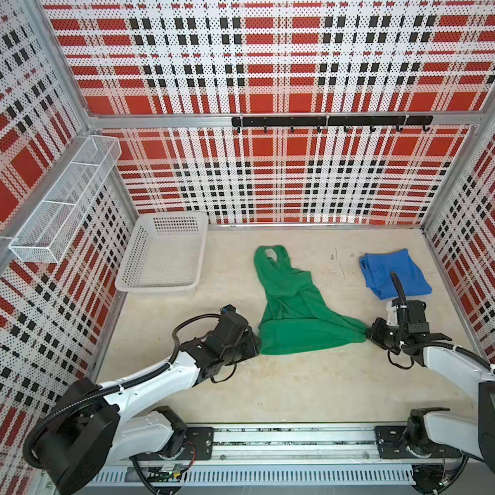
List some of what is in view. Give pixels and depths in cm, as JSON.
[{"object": "white plastic laundry basket", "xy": [164, 252], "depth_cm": 115.2}]
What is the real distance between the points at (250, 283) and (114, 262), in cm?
50.0
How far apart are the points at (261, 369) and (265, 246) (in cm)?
45.8
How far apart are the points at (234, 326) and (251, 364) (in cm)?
27.5
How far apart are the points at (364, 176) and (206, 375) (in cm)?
87.5
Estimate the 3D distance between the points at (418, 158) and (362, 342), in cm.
65.3
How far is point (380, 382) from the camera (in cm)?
85.2
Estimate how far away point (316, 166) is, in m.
1.078
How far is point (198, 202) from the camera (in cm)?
120.3
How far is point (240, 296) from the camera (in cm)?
102.8
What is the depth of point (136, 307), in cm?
100.8
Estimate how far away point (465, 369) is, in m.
0.523
